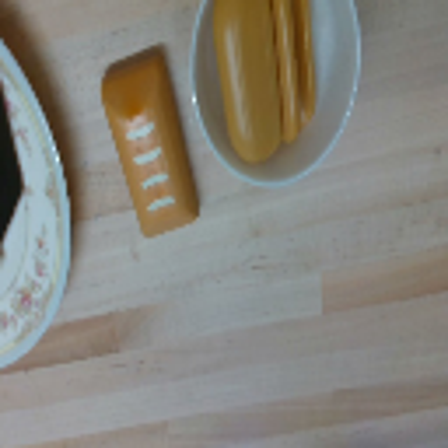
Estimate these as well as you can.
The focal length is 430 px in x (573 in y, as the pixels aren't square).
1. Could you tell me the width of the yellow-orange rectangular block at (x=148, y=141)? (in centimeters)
4.5 cm
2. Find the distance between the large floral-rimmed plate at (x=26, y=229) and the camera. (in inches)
13.6 in
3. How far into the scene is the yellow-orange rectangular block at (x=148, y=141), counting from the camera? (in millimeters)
315 mm
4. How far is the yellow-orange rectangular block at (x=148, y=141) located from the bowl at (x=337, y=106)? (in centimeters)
13.6 cm
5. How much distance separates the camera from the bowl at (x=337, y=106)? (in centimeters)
30.6 cm
